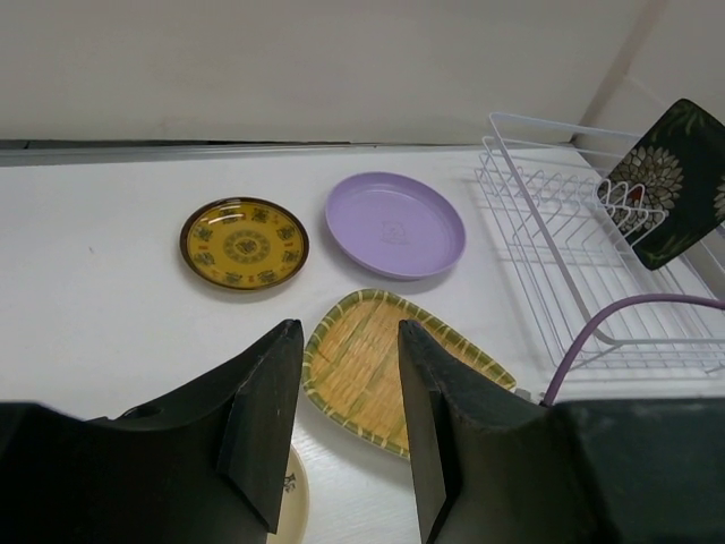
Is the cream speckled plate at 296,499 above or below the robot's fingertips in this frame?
Below.
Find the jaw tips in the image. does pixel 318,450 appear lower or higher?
Lower.
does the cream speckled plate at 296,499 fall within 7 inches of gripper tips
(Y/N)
N.
